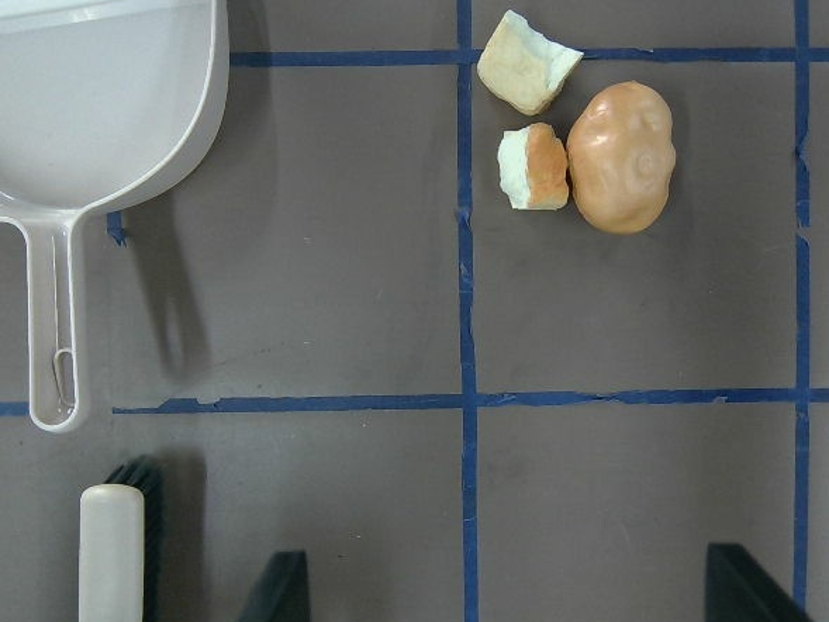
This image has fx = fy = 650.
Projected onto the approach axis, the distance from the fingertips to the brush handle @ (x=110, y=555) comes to 9.3in.
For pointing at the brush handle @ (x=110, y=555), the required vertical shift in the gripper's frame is down.
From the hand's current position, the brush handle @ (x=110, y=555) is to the left.
